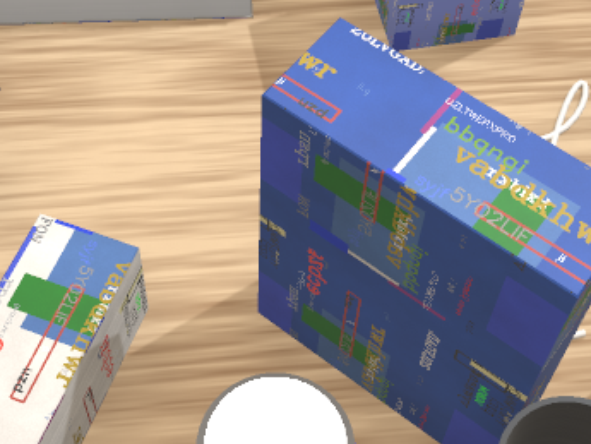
In this photo, of the box at (x=425, y=239) and the point at (x=79, y=390), the more distant one is the point at (x=79, y=390).
Of the point at (x=391, y=122) and the point at (x=2, y=309), the more remote from the camera is the point at (x=2, y=309).
The segment joining the box at (x=425, y=239) and the point at (x=340, y=55) has a length of 4 inches.
The z-distance from the camera to the point at (x=487, y=83) is 31 inches.
The distance from the point at (x=242, y=388) to the point at (x=487, y=83) is 13 inches.
Relative to the camera, the point at (x=370, y=132) sits at a depth of 20 inches.
The point at (x=2, y=309) and the point at (x=79, y=390) sit about 2 inches from each other.
From the viewpoint of this photo, the point at (x=340, y=55) is 21 inches away.
